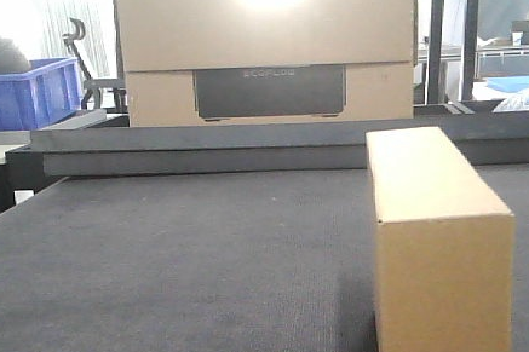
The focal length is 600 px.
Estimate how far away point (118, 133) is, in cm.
97.4
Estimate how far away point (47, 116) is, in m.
1.70
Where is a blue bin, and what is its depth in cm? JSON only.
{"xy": [36, 98], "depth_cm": 161.4}
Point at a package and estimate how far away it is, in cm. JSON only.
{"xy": [443, 228], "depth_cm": 23.4}
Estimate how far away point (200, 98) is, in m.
0.98
